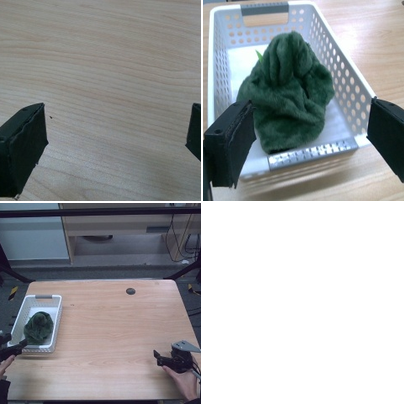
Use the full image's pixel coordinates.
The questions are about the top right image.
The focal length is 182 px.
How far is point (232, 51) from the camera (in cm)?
33.4
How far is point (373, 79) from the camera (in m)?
0.318
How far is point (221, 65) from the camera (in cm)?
25.9
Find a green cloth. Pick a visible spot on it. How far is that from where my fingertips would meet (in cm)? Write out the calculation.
Where the fingertips would meet: at (308, 112), depth: about 11.4 cm
Green cloth: at (287, 91), depth: about 19.5 cm
Ahead = object depth - fingertip depth = 19.5 - 11.4 = 8.1 cm
Right of the fingertips: about -1.6 cm
Down from the fingertips: about -1.7 cm
Straight-line distance = sqrt(ahead^2 + right^2 + down^2) = sqrt(8.1^2 + (-1.6)^2 + (-1.7)^2) = 8.4 cm
